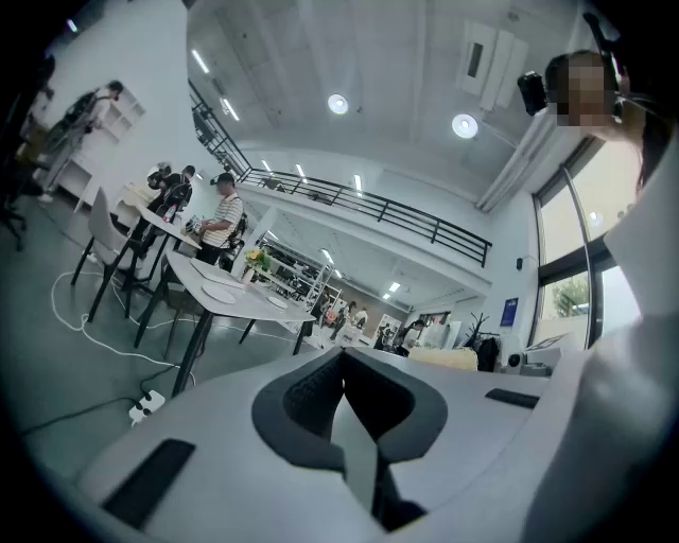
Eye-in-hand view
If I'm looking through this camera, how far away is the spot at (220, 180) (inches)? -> 56.8 in
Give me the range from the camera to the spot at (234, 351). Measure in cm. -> 140.3 cm
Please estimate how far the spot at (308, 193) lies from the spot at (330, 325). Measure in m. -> 4.167 m
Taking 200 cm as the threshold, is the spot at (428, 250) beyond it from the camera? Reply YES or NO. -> YES
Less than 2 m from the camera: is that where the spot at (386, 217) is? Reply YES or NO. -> NO
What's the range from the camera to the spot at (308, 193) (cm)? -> 434.2 cm
